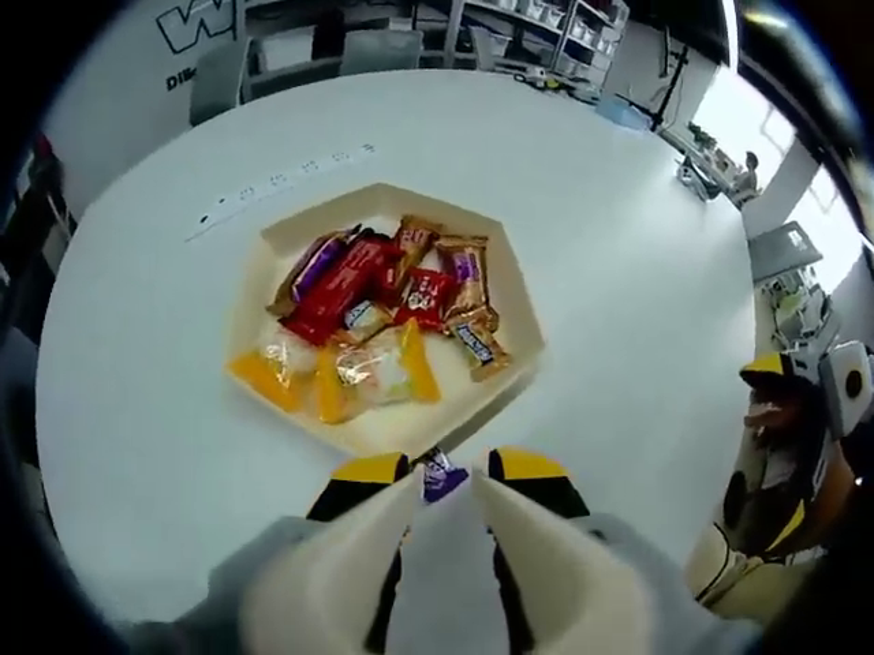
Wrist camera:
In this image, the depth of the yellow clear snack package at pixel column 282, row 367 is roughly 0.139 meters.
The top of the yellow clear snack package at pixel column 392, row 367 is 0.027 meters above the tabletop.
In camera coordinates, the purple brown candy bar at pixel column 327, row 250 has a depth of 0.180 meters.
